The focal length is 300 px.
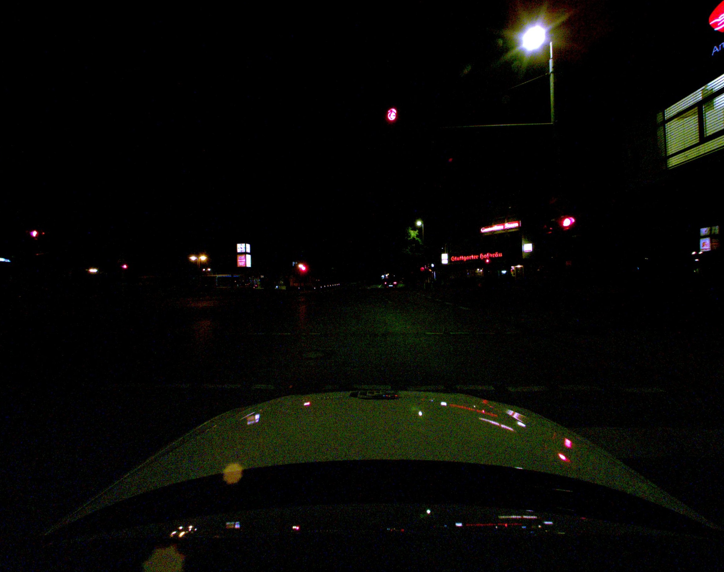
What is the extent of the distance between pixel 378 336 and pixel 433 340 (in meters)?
1.49

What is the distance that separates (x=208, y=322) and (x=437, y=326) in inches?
329

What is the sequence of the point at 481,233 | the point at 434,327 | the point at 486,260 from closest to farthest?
the point at 434,327 < the point at 486,260 < the point at 481,233

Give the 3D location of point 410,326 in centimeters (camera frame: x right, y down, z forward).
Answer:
(152, 124, 942)

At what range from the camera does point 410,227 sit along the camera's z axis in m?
37.5

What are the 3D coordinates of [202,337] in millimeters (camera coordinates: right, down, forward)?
(-4258, 1349, 8375)

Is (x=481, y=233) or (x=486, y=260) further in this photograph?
(x=481, y=233)

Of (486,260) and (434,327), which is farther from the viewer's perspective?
(486,260)

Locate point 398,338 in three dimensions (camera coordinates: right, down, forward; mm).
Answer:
(919, 1279, 7484)

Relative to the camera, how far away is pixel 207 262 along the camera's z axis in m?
29.8

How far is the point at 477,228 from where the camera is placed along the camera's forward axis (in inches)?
1443

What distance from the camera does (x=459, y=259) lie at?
38555 mm

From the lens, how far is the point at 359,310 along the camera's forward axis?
14.1 meters

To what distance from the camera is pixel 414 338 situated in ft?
24.8

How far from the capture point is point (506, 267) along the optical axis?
36173mm

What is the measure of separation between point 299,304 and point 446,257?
28.0 meters

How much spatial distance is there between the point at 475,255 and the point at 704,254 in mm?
23940

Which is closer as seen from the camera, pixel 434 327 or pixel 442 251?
pixel 434 327

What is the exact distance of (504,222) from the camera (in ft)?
111

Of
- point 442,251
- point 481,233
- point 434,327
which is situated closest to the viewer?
point 434,327

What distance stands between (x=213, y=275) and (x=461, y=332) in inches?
1970

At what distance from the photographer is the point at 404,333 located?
821 cm

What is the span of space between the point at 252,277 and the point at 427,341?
166 ft
